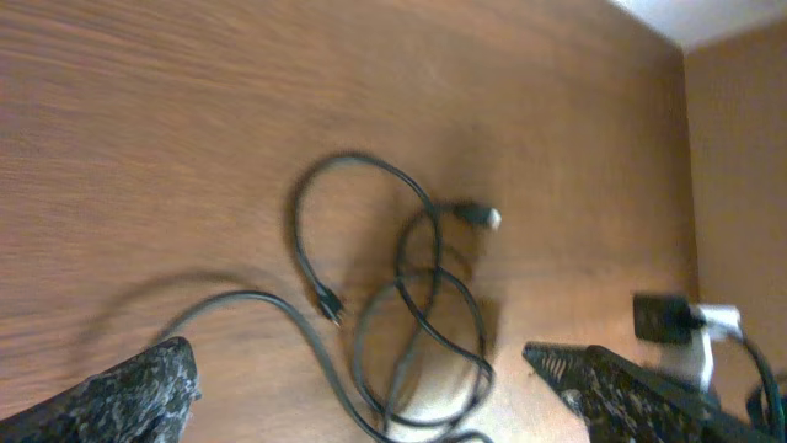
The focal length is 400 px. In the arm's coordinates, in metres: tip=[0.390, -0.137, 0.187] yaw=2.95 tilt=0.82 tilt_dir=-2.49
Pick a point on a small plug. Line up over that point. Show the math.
Small plug: at (482, 215)
Going straight down, the gripper lands at: (212, 303)
Offset right in the image: about 0.244 m
Offset up in the image: about 0.077 m
Image right, in the arm's axes = (cos(yaw), sin(yaw)) = (cos(2.95), sin(2.95)) = (-0.982, 0.190)
Image up, in the arm's axes = (-sin(yaw), cos(yaw)) = (-0.190, -0.982)
Move = offset right * image right + offset up * image up = 0.244 * (-0.982, 0.190) + 0.077 * (-0.190, -0.982) = (-0.254, -0.029) m
Goal = tip + move = (0.390, -0.137) + (-0.254, -0.029) = (0.136, -0.166) m
Length of the move = sqrt((-0.254)^2 + (-0.029)^2) = 0.256 m
Lined up to begin with (within 0.02 m)? 0.256 >= 0.02, so no
